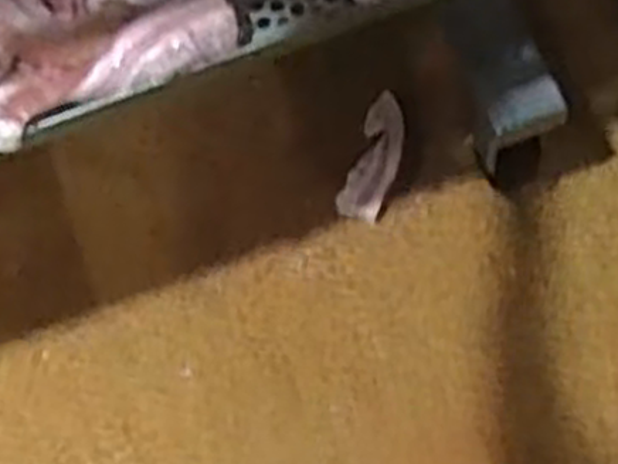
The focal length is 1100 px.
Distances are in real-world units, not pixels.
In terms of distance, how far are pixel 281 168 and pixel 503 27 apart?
0.387 metres

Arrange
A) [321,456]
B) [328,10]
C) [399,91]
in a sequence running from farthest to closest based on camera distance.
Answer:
[399,91], [321,456], [328,10]

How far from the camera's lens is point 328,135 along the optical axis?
1.413m

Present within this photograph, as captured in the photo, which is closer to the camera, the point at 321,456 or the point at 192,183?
the point at 321,456

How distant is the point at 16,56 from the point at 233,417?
590 mm

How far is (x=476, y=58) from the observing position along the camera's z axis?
1160 millimetres

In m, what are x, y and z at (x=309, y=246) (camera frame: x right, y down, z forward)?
(0.001, 0.017, 1.333)

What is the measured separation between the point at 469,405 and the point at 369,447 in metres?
0.127

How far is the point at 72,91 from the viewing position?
82.7 centimetres

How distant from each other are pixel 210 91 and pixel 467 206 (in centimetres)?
35.7

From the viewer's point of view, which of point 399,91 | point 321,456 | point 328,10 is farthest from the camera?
point 399,91

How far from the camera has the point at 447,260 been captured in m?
1.317

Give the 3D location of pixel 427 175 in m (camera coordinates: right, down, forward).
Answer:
(0.151, -0.072, 1.394)

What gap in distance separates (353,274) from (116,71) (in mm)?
556

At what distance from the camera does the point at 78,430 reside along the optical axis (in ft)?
4.285

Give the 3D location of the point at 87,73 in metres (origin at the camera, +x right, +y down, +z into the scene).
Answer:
(-0.168, -0.120, 0.841)

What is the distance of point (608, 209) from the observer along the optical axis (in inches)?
51.65

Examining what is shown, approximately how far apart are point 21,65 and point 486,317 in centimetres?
66.4

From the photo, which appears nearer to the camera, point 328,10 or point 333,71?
point 328,10

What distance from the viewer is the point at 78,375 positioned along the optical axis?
1330 mm

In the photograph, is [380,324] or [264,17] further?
[380,324]

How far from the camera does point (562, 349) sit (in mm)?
1269

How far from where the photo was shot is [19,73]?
2.750 ft
